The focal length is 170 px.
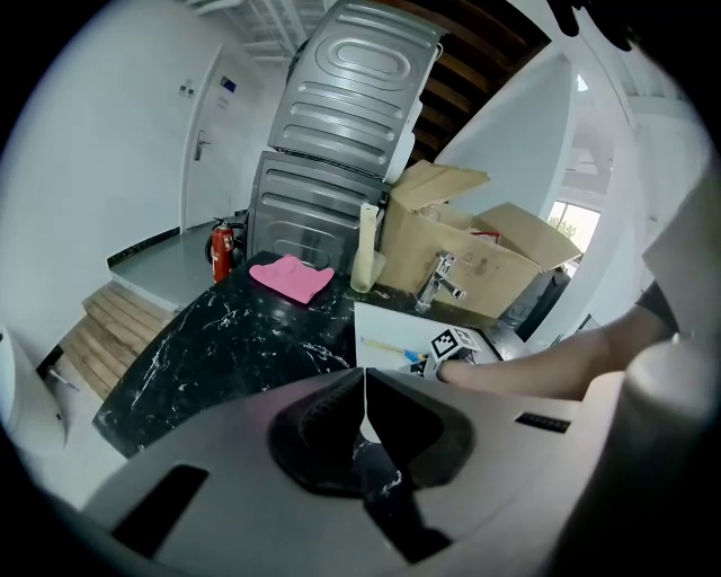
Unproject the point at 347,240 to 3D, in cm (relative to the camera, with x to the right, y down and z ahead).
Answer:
(-5.1, -18.8, 68.7)

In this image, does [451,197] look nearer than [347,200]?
Yes

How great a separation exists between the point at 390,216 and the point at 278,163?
0.470 m

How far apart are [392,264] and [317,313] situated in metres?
0.343

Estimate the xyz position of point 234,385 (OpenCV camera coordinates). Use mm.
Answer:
(-139, 111, 147)

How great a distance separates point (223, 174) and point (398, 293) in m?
2.657

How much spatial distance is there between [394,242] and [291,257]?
12.81 inches

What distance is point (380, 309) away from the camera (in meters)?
0.408

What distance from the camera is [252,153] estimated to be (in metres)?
1.881

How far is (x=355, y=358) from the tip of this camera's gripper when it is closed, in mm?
149

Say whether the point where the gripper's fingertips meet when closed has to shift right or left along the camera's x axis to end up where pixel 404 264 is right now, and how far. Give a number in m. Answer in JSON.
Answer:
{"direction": "right", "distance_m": 0.129}

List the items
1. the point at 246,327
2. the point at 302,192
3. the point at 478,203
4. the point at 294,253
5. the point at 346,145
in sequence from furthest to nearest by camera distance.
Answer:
the point at 478,203
the point at 294,253
the point at 302,192
the point at 346,145
the point at 246,327

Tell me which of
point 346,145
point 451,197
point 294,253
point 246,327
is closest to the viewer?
point 246,327

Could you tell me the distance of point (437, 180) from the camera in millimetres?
494

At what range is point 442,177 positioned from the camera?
0.495m

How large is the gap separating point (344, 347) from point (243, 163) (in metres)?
2.993

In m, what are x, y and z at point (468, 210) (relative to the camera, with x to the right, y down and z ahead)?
(0.838, -0.588, 1.126)

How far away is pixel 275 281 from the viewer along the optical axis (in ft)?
1.060

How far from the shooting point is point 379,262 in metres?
0.403

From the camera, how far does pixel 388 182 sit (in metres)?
0.643

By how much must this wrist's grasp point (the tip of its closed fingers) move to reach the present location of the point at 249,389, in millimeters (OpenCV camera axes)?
(-130, 61, 42)

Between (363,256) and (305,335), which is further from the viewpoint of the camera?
(363,256)

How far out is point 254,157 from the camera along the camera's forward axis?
1927 mm

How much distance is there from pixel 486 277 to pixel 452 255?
7.59 inches

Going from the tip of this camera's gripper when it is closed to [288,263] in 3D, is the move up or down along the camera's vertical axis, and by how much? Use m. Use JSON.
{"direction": "up", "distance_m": 0.110}

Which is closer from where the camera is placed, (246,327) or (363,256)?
(246,327)

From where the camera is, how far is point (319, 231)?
2.173 feet
